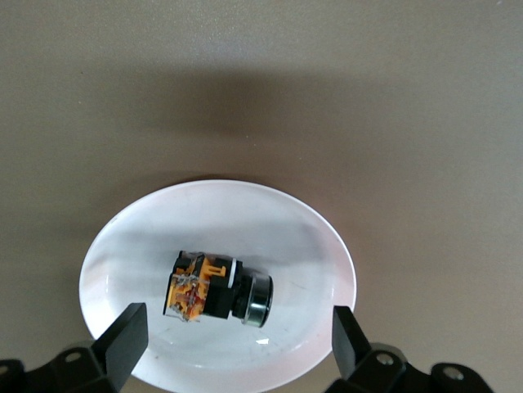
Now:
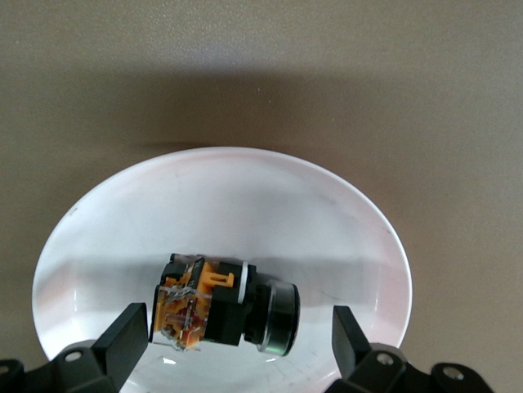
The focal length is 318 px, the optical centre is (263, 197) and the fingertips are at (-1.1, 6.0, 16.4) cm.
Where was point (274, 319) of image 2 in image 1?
[254, 301]
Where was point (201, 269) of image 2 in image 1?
[202, 263]
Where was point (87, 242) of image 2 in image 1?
[118, 241]
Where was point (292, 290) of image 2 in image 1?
[268, 280]
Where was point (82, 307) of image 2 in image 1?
[111, 289]
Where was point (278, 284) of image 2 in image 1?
[258, 275]
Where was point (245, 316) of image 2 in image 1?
[233, 298]
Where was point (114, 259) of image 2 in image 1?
[138, 253]
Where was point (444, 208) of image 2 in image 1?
[383, 222]
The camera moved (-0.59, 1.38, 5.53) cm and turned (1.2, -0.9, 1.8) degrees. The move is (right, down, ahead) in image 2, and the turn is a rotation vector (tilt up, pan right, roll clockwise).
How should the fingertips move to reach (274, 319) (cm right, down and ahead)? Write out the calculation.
Match in image 1: (254, 301)
Lens distortion: small
Corrected for the turn = (254, 301) rotated by (-1.2, 0.9, -1.8) degrees = (262, 309)
Shift in x = 262 − 274 = -12 px
Pixels from centre = 262 − 263 = -1 px
Depth = (focal length × move right − pixels from centre × move ahead) ÷ shift = (318 × (-0.59) − (-1) × 5.53) ÷ (-12) = (-187.62 − (-5.53)) ÷ (-12) = -182.09 ÷ (-12) = 15.2 cm
Right of the camera = (x − centre x) × depth ÷ focal length = (274 − 263) × 15.2 ÷ 318 = 0.5 cm
Down from the camera = (y − centre y) × depth ÷ focal length = (319 − 197) × 15.2 ÷ 318 = 5.8 cm
From the fingertips = (right, down, depth) − fingertips = (0.5, 5.8, 15.2) − (-1.1, 6.0, 16.4) = (1.6, -0.2, -1.2) cm
Between the fingers? yes
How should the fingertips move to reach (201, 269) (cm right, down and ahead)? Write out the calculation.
Match in image 1: (202, 263)
Lens distortion: small
Corrected for the turn = (202, 263) rotated by (-1.2, 0.9, -1.8) degrees = (209, 272)
Shift in x = 209 − 201 = 8 px, too small to triangulate
Estimated depth ≈ 15.2 cm
Right of the camera = (x − centre x) × depth ÷ focal length = (201 − 263) × 15.2 ÷ 318 = -3.0 cm
Down from the camera = (y − centre y) × depth ÷ focal length = (269 − 197) × 15.2 ÷ 318 = 3.4 cm
From the fingertips = (right, down, depth) − fingertips = (-3.0, 3.4, 15.2) − (-1.1, 6.0, 16.4) = (-1.9, -2.6, -1.2) cm
Between the fingers? no
